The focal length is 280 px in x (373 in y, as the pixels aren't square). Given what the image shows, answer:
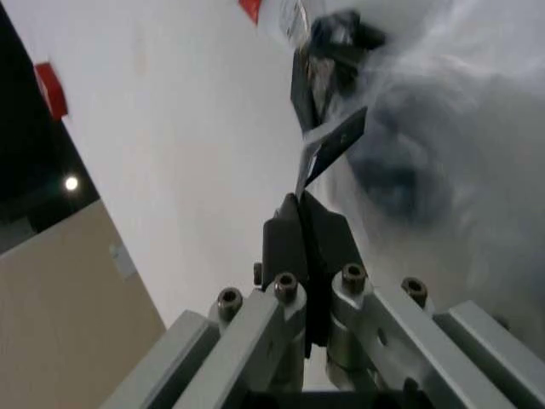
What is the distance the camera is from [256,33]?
233mm

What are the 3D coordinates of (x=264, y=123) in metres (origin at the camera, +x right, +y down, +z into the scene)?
(-0.006, -0.059, 0.260)

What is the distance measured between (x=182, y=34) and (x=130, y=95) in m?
0.204

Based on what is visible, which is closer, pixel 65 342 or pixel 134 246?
pixel 134 246

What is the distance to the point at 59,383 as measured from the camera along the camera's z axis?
5.390 feet

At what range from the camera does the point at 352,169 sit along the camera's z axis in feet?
0.567

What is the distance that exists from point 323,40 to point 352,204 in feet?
0.262

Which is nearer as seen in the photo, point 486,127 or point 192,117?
point 486,127

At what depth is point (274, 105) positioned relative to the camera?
9.60 inches

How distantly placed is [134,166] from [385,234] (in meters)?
0.524

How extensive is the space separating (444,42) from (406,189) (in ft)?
0.177

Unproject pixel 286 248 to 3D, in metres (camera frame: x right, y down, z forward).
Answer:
(0.006, 0.012, 0.105)

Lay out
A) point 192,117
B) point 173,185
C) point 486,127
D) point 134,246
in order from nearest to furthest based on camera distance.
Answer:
point 486,127
point 192,117
point 173,185
point 134,246

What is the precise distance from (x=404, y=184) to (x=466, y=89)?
0.143 ft

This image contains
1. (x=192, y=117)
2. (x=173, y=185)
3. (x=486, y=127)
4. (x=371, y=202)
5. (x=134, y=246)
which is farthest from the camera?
(x=134, y=246)

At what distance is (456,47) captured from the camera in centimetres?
11.6

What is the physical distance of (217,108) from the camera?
30.6 centimetres

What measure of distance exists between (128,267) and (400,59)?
2275mm

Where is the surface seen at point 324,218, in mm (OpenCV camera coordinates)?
(23, 3, 119)

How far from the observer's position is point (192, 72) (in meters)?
0.317

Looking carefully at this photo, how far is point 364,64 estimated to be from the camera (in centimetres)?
15.3

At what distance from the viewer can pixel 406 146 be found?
14.2 cm

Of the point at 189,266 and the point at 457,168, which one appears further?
the point at 189,266
